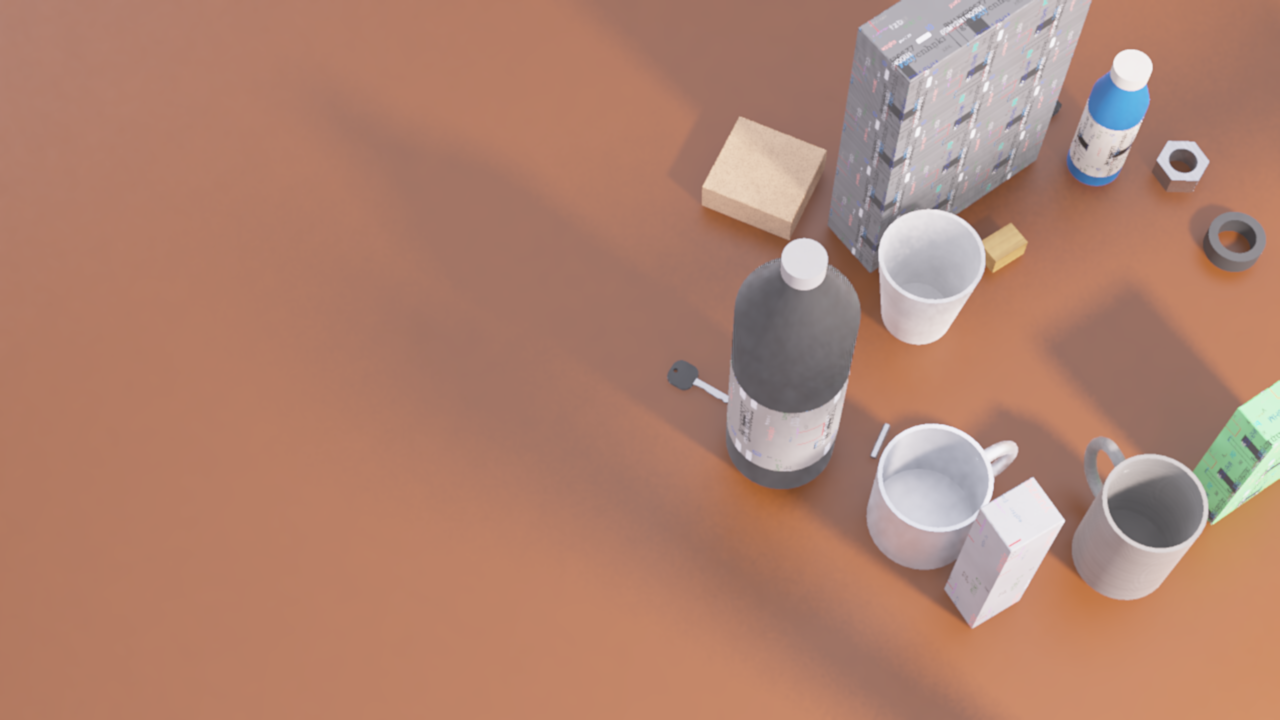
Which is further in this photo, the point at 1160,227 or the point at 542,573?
the point at 1160,227

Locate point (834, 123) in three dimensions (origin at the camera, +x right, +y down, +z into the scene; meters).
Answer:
(0.171, -0.208, 1.603)

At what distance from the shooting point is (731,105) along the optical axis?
1.61 meters

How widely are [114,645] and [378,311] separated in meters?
0.34

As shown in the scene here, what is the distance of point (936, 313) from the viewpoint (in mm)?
1438

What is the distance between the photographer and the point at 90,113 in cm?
162.1

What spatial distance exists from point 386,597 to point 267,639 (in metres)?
0.10

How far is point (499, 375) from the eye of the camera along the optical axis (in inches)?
59.29

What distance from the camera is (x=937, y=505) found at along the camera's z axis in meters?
1.45

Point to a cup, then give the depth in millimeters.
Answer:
(927,270), 1513 millimeters

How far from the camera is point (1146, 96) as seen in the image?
1.47 m

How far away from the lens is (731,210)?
1554mm

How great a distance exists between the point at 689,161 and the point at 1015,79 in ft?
1.03

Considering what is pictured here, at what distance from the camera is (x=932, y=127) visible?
53.92 inches

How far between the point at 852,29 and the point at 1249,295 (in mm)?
419

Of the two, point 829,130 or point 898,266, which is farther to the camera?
point 829,130

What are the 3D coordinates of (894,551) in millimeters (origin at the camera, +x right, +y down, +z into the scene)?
(198, 149, 1415)

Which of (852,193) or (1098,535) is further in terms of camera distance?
(852,193)

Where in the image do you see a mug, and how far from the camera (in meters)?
(1144, 514), 1.435 meters
